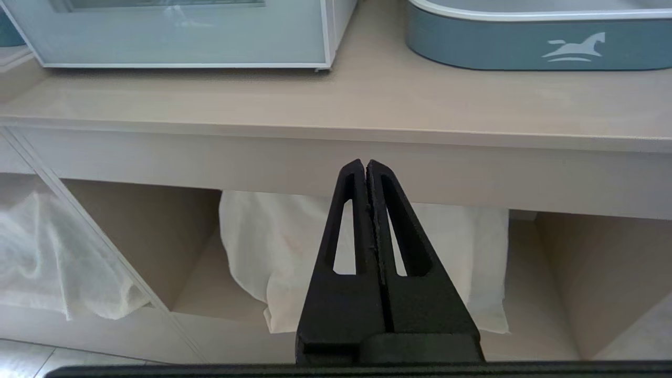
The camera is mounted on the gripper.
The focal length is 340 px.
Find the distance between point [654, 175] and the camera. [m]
0.304
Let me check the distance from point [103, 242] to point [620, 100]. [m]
0.724
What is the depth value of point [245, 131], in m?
0.332
